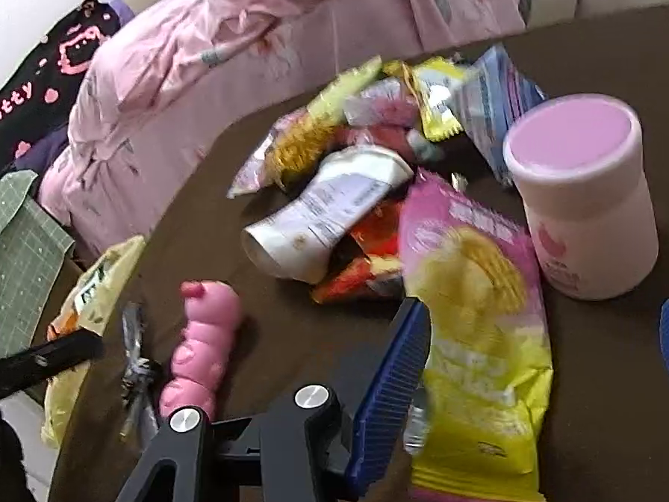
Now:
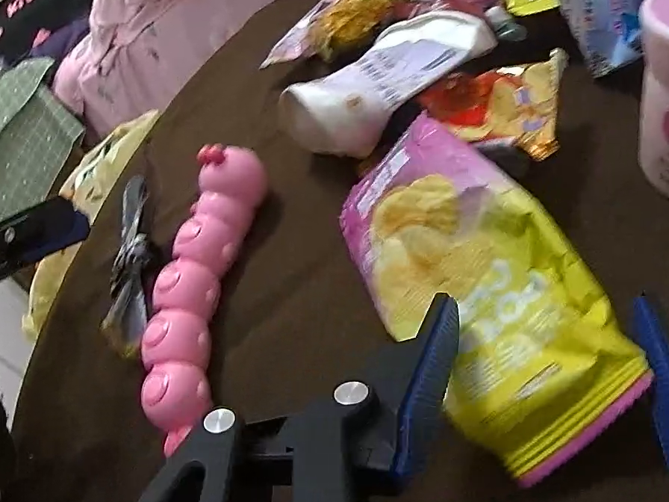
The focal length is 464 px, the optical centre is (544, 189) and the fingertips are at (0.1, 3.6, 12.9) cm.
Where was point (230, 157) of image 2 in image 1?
[208, 292]
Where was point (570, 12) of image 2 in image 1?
[473, 133]
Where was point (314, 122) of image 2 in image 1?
[271, 258]
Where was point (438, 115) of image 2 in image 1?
[368, 245]
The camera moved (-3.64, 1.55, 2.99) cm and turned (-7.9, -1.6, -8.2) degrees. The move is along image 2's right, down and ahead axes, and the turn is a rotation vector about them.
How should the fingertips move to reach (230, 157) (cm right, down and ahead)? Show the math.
Match in image 1: (208, 292)
Lens distortion: too large to triangulate
Depth ≈ 17.6 cm
Right of the camera ≈ -14.4 cm
Down from the camera ≈ -1.4 cm
Offset = (right, down, depth) - fingertips = (-14.4, -1.4, 17.6) - (0.1, 3.6, 12.9) = (-14.5, -5.0, 4.7) cm
Is that point where the fingertips would close? no
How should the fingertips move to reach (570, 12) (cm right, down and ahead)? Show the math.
Match in image 1: (473, 133)
Lens distortion: small
Corrected for the turn = (473, 133) rotated by (7.9, 1.6, 8.2) degrees = (498, 58)
Shift in x = 498 - 570 = -72 px
Pixels from centre = 498 - 544 = -46 px
Depth = (focal length × move right - pixels from centre × move ahead) / shift = (464 × (-3.64) - (-46) × 2.99) / (-72) = (-1688.96 - (-137.54)) / (-72) = -1551.42 / (-72) = 21.5 cm
Right of the camera ≈ 1.2 cm
Down from the camera ≈ -8.7 cm
Offset = (right, down, depth) - fingertips = (1.2, -8.7, 21.5) - (0.1, 3.6, 12.9) = (1.1, -12.3, 8.6) cm
Is that point where the fingertips would close? no
